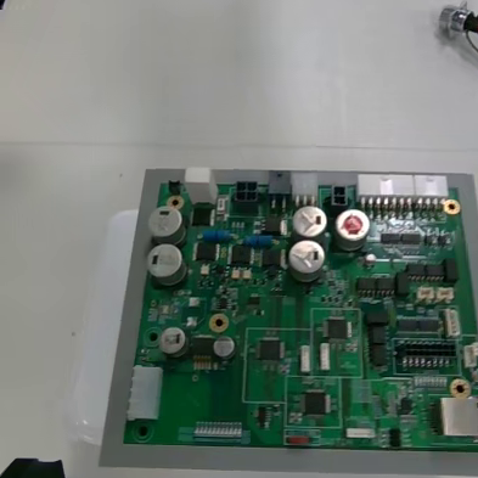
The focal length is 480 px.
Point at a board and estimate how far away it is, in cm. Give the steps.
Pixel: (380, 344)
Edge pixels: (141, 312), (475, 322)
Size in pixels = √((475 - 141)² + (322 - 312)²) = 334 px
Physical size ≈ 17.3 cm
Depth = focal length × physical size / size in pixels = 480 × 17.3 / 334 = 24.9 cm
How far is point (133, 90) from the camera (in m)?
0.492
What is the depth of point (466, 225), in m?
0.266
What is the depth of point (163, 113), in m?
0.477
